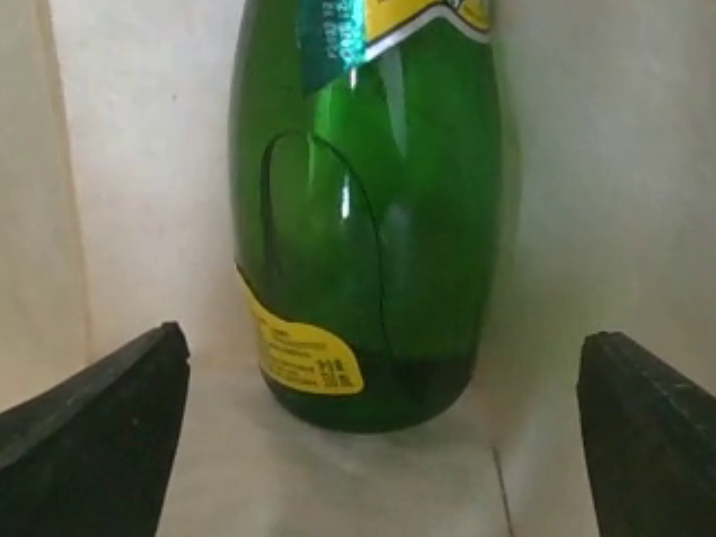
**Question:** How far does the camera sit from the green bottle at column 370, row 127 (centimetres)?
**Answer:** 19.9 cm

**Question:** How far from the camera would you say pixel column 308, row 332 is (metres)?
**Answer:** 0.222 m

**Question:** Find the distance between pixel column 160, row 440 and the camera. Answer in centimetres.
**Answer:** 13.7 cm

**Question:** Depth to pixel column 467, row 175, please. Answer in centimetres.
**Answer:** 21.2 cm

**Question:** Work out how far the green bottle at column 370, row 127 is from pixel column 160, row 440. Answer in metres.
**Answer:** 0.092 m

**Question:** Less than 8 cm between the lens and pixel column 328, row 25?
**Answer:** No

